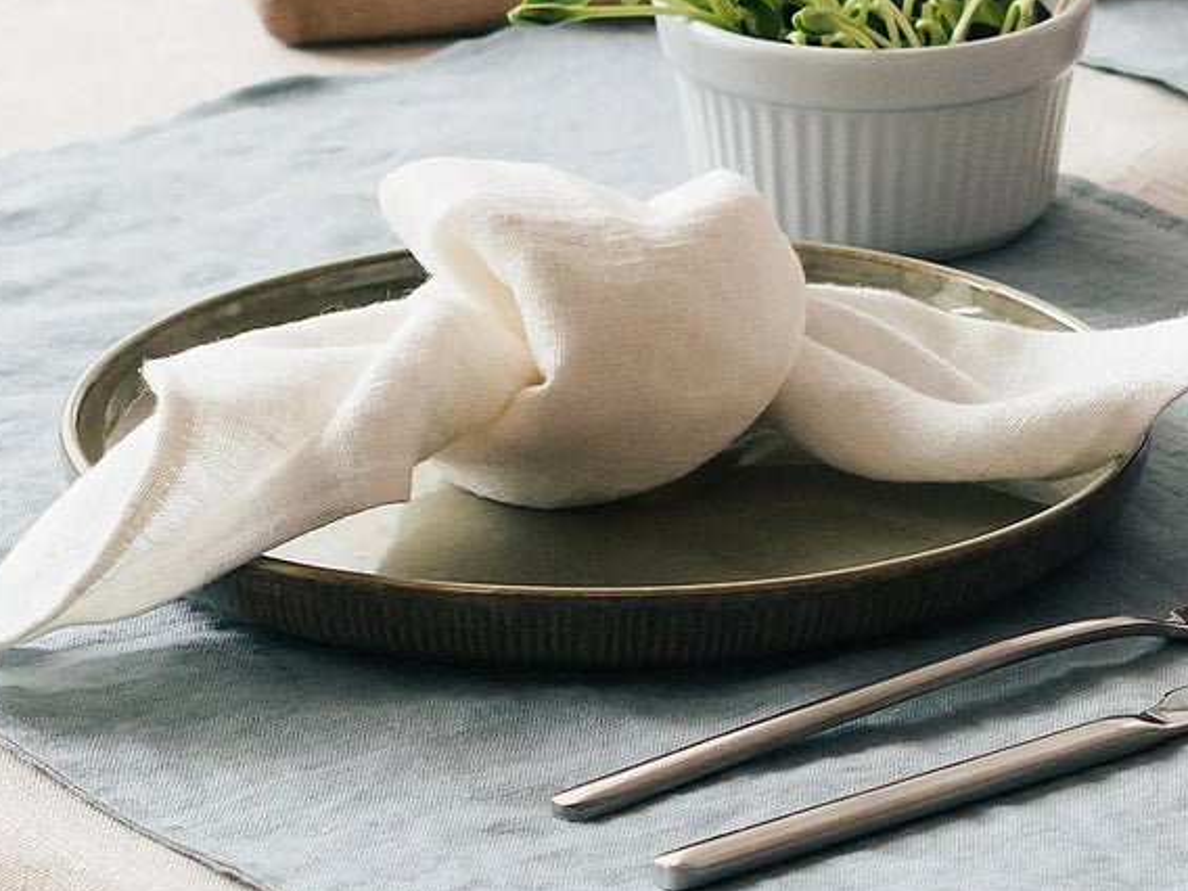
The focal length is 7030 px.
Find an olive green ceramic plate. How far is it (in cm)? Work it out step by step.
Position in the image: (643, 549)
Edges: (72, 457), (1088, 538)
Size in pixels = √((1088 - 72)² + (538 - 457)²) = 1019 px
Actual size ≈ 20.2 cm
Depth = focal length · actual size / size in pixels = 7030 · 20.2 / 1019 = 139.4 cm
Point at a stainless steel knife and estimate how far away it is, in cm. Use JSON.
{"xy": [1124, 735], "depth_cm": 134.1}
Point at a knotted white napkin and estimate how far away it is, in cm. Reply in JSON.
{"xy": [567, 390], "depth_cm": 140.4}
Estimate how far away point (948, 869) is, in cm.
129.6
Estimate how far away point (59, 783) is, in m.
1.329
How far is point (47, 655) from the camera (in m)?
1.380
